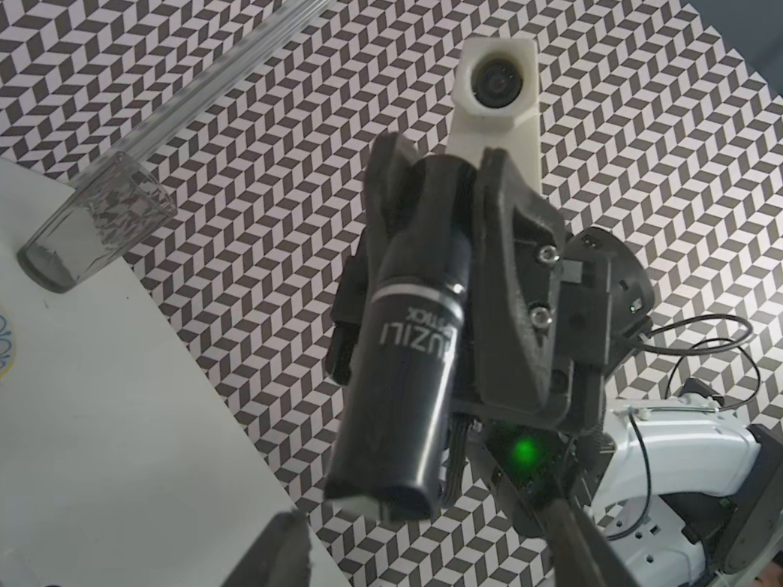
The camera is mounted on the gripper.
Question: How far past the fingertips, in the pointing direction, is the black lipstick located at 405,368?
Answer: 0.013 m from the fingertips.

Question: Q: Based on the wrist camera image, which vertical direction must the end effector shift to point directly at the black lipstick located at 405,368?
Answer: Shift up.

